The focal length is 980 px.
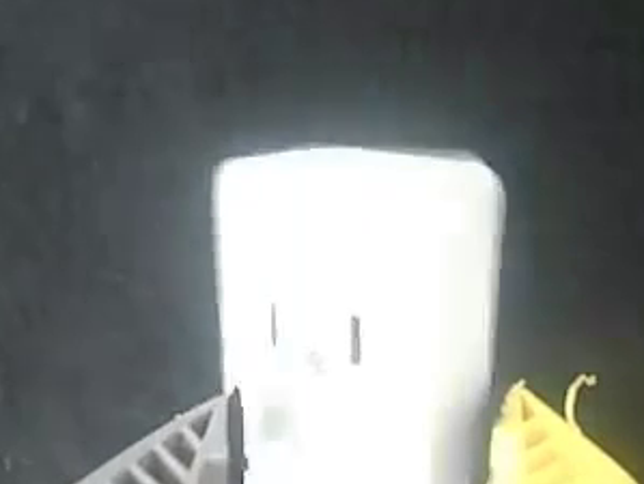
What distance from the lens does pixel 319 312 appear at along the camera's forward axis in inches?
4.74

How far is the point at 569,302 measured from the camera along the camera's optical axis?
0.458 ft

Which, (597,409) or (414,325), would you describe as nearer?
(414,325)

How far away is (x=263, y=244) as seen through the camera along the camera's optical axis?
4.76 inches

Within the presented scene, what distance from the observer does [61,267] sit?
0.140 meters

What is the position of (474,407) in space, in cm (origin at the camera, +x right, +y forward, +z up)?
(2.0, 12.8, -2.2)

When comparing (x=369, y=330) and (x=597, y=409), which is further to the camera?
(x=597, y=409)

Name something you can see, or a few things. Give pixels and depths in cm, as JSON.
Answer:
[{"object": "white outlet socket", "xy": [356, 293], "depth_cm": 11.8}]

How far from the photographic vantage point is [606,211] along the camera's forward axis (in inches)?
5.40

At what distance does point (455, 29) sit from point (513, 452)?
0.058m

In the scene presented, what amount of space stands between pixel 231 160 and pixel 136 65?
18mm

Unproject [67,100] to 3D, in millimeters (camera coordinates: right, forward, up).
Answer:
(-35, 136, 19)

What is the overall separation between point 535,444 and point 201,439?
3.9 centimetres

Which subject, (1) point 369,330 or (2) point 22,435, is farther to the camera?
(2) point 22,435

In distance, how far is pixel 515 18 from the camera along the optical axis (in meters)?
0.133

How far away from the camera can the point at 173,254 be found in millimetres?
140

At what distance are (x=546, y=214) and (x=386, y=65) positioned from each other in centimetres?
3.0

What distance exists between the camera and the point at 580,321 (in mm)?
140
